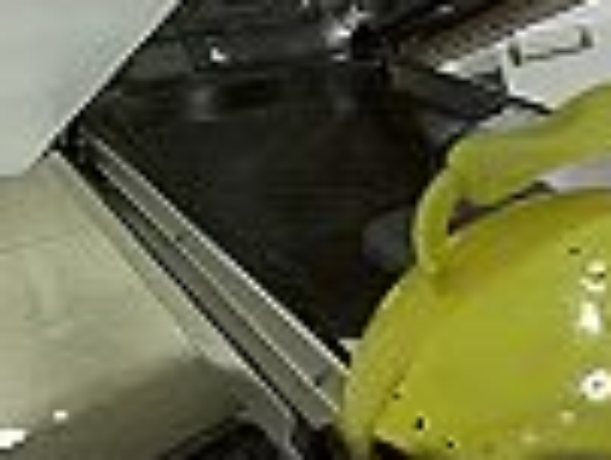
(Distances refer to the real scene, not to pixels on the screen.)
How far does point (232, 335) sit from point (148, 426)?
0.619 m

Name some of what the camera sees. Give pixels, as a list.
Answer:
- yellow-green bowl (589, 372)

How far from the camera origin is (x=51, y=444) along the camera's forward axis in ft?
2.650

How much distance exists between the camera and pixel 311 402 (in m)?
0.336

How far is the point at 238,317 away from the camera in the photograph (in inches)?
15.31

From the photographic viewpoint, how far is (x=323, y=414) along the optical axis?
0.335 meters

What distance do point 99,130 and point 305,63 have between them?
0.404 meters

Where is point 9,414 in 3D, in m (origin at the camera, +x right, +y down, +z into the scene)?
(-0.431, 0.269, 0.763)

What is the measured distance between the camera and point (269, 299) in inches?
14.37

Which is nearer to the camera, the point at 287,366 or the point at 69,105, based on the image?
the point at 287,366

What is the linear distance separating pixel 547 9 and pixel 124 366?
789 millimetres

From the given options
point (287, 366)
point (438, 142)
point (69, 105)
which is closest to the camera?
point (287, 366)

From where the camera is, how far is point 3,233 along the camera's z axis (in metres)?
0.774

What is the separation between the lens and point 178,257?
441 mm

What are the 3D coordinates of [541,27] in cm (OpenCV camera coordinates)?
(30.2, -26.3, 74.2)

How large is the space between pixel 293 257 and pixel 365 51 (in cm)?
58.9

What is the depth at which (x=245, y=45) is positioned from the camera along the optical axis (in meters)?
0.825

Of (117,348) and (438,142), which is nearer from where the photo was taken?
(438,142)
